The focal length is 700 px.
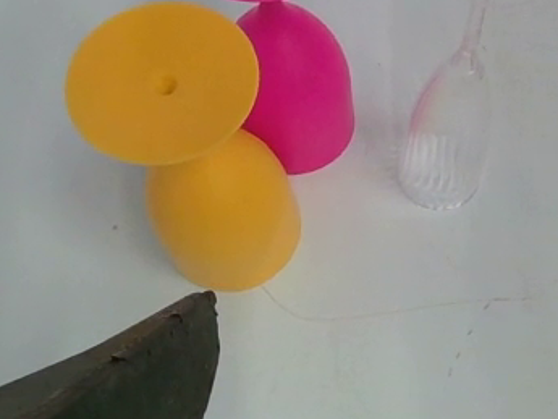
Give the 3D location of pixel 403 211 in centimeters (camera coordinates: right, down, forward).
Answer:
(7.9, 0.1, 43.5)

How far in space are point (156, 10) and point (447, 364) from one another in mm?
244

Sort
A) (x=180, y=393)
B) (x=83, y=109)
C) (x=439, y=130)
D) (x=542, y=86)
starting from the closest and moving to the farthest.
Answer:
1. (x=180, y=393)
2. (x=83, y=109)
3. (x=439, y=130)
4. (x=542, y=86)

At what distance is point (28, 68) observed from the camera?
1.641ft

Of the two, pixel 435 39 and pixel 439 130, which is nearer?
pixel 439 130

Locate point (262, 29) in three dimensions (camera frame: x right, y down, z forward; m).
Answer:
(-0.007, -0.092, 0.369)

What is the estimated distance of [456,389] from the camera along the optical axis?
0.39 m

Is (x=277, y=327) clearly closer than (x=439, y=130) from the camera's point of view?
No

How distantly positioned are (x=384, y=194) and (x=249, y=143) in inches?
4.43

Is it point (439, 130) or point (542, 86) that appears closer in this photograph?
point (439, 130)

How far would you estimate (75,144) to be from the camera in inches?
18.69

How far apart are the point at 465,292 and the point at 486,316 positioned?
1.9 cm

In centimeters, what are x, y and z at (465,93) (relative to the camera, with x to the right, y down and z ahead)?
(9.3, -5.9, 34.0)

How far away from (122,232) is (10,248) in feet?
0.21

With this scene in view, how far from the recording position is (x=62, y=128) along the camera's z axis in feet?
1.58

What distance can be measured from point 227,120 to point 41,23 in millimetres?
285

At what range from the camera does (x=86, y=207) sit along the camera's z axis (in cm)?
45.7

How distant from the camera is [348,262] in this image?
0.42 meters

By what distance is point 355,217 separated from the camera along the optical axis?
0.44 m

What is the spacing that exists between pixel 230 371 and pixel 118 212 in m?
0.12

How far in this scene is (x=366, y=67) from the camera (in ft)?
1.56

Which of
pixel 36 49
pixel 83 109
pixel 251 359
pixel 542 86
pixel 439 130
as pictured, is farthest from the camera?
pixel 36 49

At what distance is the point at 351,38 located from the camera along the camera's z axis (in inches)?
19.13
